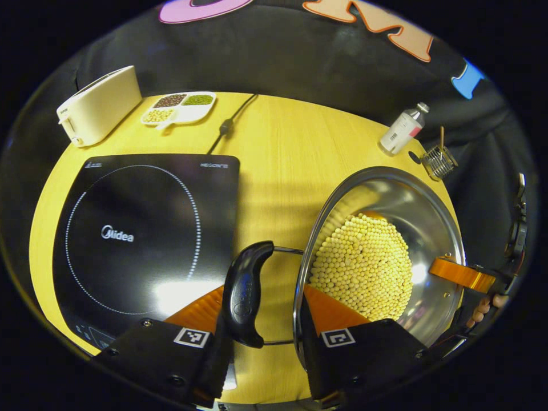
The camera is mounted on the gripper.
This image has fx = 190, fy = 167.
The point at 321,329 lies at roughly 72mm from the camera.
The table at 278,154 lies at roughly 298mm from the camera.
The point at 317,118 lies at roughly 380mm from the camera.
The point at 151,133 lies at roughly 276mm from the camera.
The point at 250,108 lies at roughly 354mm from the camera.
